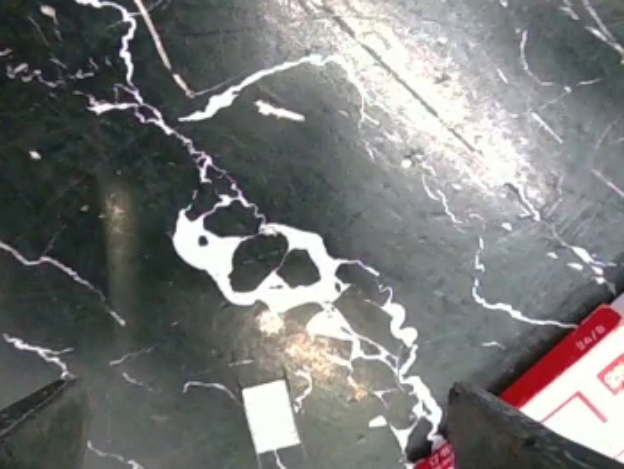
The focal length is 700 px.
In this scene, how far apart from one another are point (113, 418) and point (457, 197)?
0.103m

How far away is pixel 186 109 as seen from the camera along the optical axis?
0.154 meters

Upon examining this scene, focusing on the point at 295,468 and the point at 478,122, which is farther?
the point at 295,468

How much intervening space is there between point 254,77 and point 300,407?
85 millimetres

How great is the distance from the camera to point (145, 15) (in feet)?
0.483

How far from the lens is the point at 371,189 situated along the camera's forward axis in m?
0.166

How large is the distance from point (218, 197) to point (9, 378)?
0.231 ft

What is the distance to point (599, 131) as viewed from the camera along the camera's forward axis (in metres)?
0.170

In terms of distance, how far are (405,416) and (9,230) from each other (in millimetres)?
112

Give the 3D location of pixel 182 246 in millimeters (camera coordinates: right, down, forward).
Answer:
(-31, 3, 164)

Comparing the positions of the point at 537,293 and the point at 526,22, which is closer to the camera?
the point at 526,22

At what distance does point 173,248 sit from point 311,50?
0.054 metres

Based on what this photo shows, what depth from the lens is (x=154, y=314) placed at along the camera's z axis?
168 mm

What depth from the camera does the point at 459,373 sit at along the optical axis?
18.6cm

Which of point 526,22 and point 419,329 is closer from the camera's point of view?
point 526,22

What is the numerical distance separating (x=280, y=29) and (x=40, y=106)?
0.054m

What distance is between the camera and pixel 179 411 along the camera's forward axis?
0.177 meters

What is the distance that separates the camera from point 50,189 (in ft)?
0.509

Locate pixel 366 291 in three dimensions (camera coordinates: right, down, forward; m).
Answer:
(0.013, 0.014, 0.174)

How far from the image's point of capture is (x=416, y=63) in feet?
0.521

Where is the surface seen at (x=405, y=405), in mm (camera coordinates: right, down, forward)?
(25, 46, 187)
